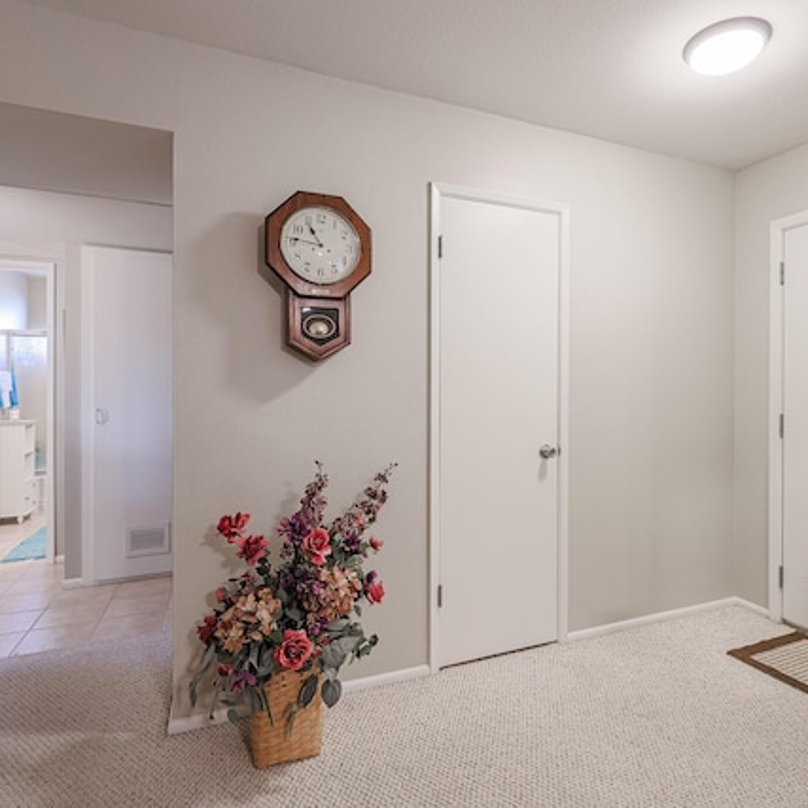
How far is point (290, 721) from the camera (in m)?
1.878
